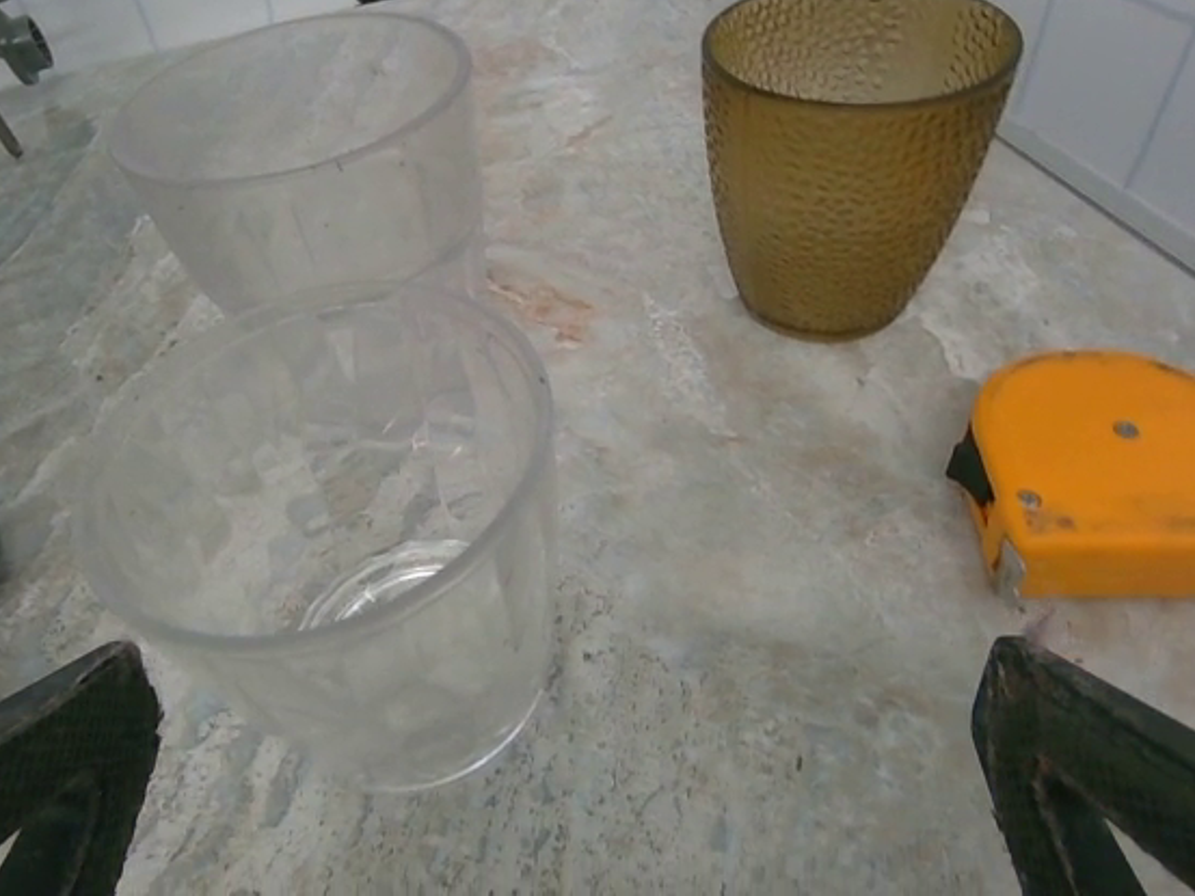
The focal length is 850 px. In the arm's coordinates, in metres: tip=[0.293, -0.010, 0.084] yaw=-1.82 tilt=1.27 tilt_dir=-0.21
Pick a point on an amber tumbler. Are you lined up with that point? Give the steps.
Amber tumbler: pixel (856, 152)
Spot straight below the gripper: (615, 894)
Error right in the image ≈ 0.064 m
Error up in the image ≈ 0.125 m
Image right, in the arm's axes = (cos(yaw), sin(yaw)) = (cos(-1.82), sin(-1.82)) = (-0.247, -0.969)
Image up, in the arm's axes = (-sin(yaw), cos(yaw)) = (0.969, -0.247)
Move = error right × image right + error up × image up = 0.064 × (-0.247, -0.969) + 0.125 × (0.969, -0.247) = (0.105, -0.093) m
Goal = tip + move = (0.293, -0.010) + (0.105, -0.093) = (0.398, -0.103) m
Length of the move = √(0.105² + (-0.093)²) = 0.140 m
Lined up (within 0.02 m)? 0.140 ≥ 0.02, so no
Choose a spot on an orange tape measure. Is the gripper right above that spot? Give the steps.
Orange tape measure: pixel (1111, 476)
Spot straight below the gripper: (615, 894)
Error right in the image ≈ 0.108 m
Error up in the image ≈ 0.069 m
Image right, in the arm's axes = (cos(yaw), sin(yaw)) = (cos(-1.82), sin(-1.82)) = (-0.247, -0.969)
Image up, in the arm's axes = (-sin(yaw), cos(yaw)) = (0.969, -0.247)
Move = error right × image right + error up × image up = 0.108 × (-0.247, -0.969) + 0.069 × (0.969, -0.247) = (0.040, -0.122) m
Goal = tip + move = (0.293, -0.010) + (0.040, -0.122) = (0.333, -0.132) m
Length of the move = √(0.040² + (-0.122)²) = 0.128 m
Lined up (within 0.02 m)? 0.128 ≥ 0.02, so no
